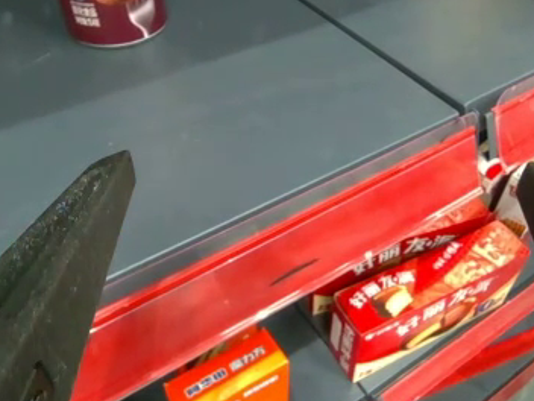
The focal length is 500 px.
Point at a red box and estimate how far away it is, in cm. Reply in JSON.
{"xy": [405, 307], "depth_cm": 53.0}
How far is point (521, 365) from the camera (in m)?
1.024
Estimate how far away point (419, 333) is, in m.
0.576
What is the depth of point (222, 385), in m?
0.407
